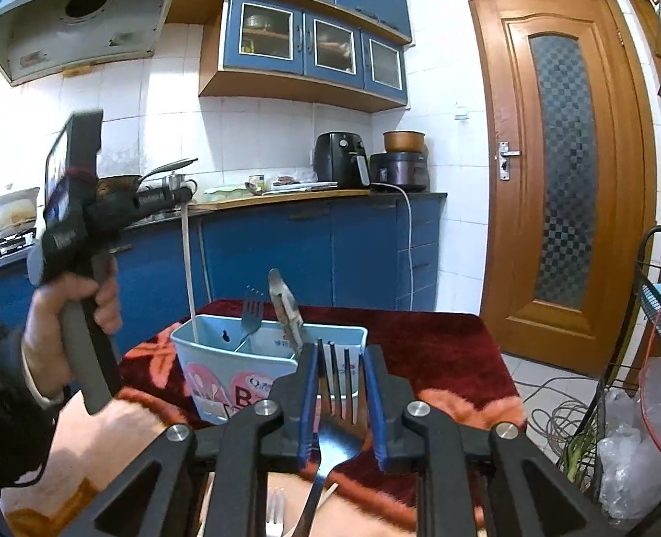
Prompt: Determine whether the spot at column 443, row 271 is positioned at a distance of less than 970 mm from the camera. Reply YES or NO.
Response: NO

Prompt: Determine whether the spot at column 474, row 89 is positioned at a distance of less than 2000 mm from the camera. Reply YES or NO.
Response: YES

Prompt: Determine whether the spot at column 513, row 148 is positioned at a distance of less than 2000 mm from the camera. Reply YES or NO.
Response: YES

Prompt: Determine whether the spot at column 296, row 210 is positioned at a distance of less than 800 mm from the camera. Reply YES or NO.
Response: NO

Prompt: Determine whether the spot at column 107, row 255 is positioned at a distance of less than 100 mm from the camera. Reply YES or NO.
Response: NO

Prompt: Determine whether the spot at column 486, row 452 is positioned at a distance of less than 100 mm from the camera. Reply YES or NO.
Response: YES

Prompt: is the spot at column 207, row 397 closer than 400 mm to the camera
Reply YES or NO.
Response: YES

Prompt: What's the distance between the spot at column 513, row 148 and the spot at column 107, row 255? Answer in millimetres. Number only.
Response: 1416

